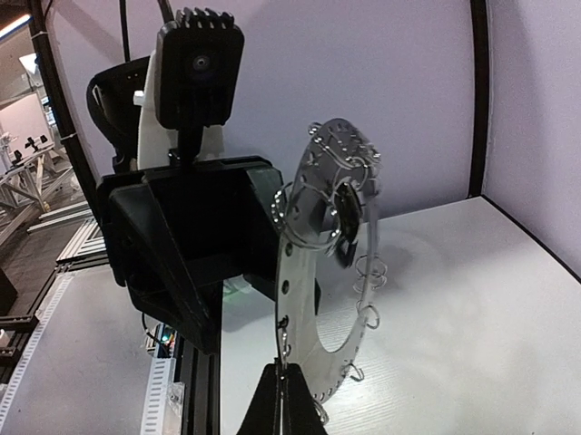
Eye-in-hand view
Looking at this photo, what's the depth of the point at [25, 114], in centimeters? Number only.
324.6
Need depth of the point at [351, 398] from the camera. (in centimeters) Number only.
37.6
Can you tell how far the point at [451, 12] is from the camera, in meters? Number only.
0.565
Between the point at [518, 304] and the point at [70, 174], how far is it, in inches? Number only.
199.2
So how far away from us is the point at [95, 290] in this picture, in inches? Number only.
26.6
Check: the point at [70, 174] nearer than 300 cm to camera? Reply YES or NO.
NO
